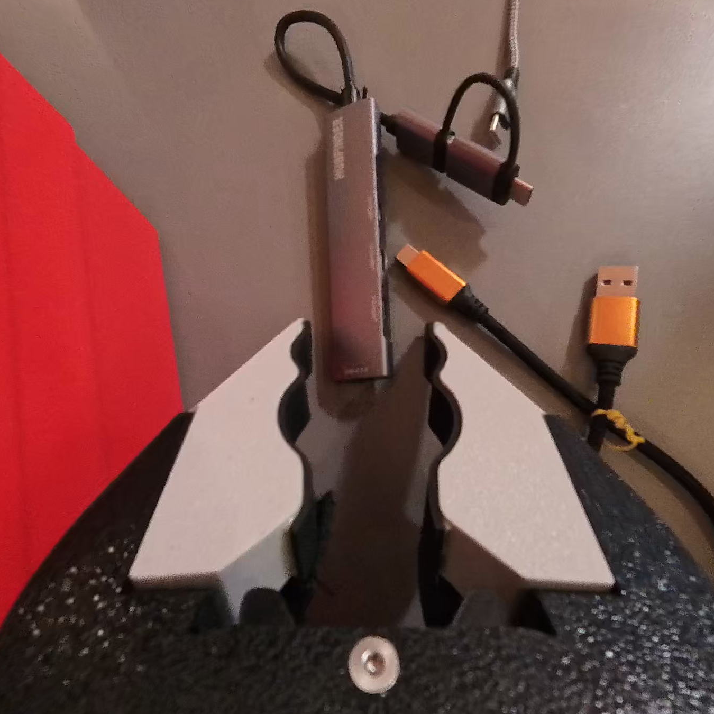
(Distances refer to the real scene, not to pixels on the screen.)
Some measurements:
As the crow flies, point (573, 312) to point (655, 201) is 5.2 centimeters.
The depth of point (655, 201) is 15.2 centimeters.
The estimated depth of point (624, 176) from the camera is 15.6 centimeters.
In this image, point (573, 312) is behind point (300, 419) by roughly 4.1 centimeters.
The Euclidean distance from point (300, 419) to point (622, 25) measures 19.9 centimeters.
